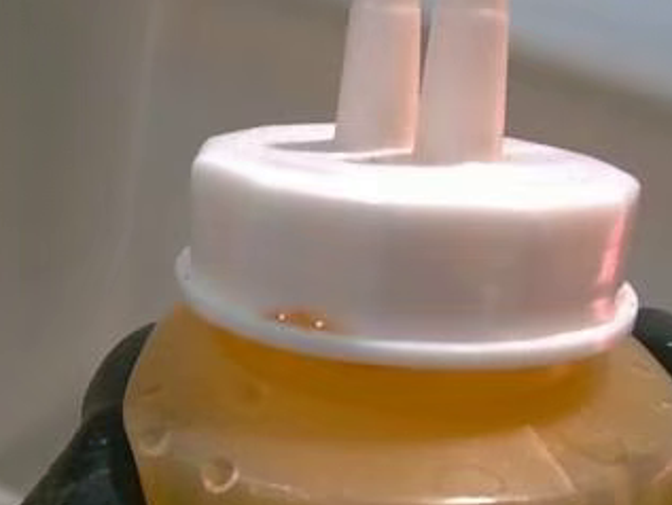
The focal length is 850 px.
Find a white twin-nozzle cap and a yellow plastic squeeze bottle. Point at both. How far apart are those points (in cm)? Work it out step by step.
White twin-nozzle cap: at (401, 234), depth ≈ 5.6 cm
Yellow plastic squeeze bottle: at (412, 442), depth ≈ 5.9 cm
Gap across the image ≈ 1.4 cm
Depth gap = 5.9 − 5.6 = 0.3 cm
Distance = √(gap across the image² + depth gap²) = √(1.4² + 0.3²) = 1.4 cm
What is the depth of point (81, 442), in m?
0.07
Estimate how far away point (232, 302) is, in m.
0.06
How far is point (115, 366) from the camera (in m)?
0.07
